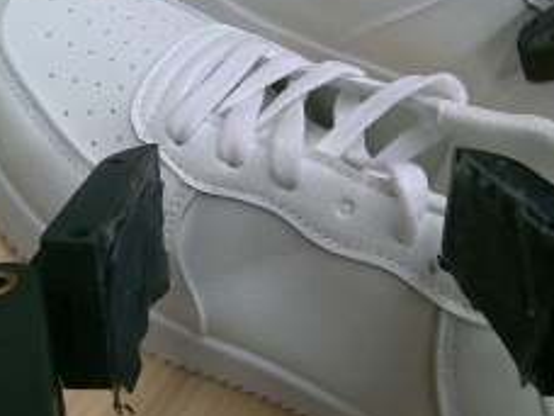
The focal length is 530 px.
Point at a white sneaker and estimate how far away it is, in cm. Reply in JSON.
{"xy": [314, 312], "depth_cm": 14.4}
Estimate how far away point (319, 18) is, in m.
0.224
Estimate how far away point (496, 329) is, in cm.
8.6
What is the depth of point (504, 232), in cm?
8.4
